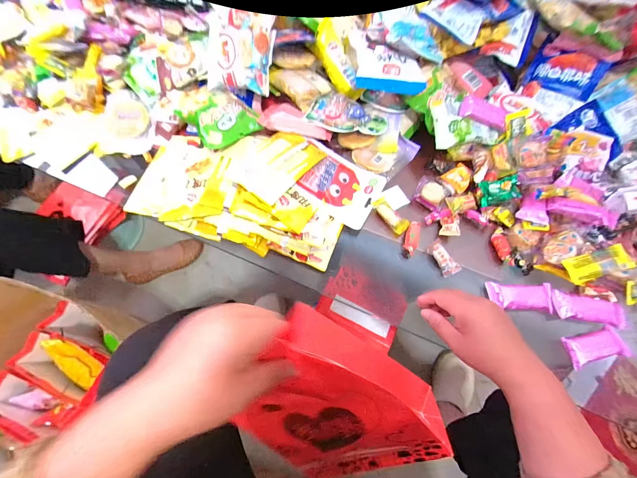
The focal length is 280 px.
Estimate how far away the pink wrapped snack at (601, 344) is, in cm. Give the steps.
Edges: (569, 356), (626, 341)
Physical size ≈ 8.3 cm
Size in the image = √((626 − 569)² + (356 − 341)²) = 59 px
Depth = focal length × physical size ÷ size in the image = 280 × 8.3 ÷ 59 = 39.4 cm
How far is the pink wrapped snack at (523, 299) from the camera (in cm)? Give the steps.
Edges: (487, 295), (551, 298)
Physical size ≈ 9.8 cm
Size in the image = √((551 − 487)² + (298 − 295)²) = 64 px
Depth = focal length × physical size ÷ size in the image = 280 × 9.8 ÷ 64 = 42.9 cm
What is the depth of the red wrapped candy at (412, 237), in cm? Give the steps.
Edges: (414, 221), (408, 257)
Physical size ≈ 6.1 cm
Size in the image = √((414 − 408)² + (257 − 221)²) = 36 px
Depth = focal length × physical size ÷ size in the image = 280 × 6.1 ÷ 36 = 47.4 cm
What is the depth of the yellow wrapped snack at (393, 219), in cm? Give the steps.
Edges: (373, 202), (405, 231)
Physical size ≈ 7.4 cm
Size in the image = √((405 − 373)² + (231 − 202)²) = 43 px
Depth = focal length × physical size ÷ size in the image = 280 × 7.4 ÷ 43 = 48.2 cm
